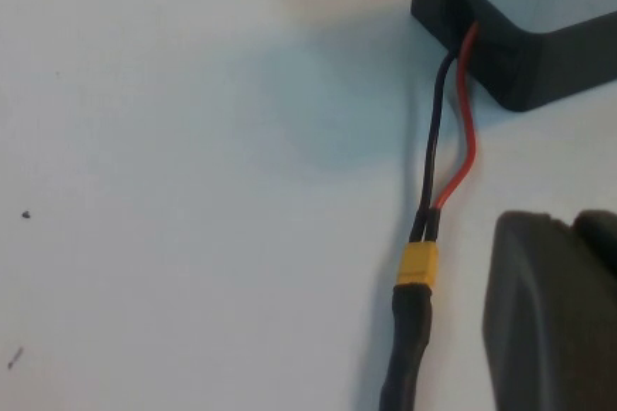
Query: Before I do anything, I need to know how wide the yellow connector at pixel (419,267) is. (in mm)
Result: 10 millimetres
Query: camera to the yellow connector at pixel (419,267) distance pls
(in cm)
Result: 25.4 centimetres
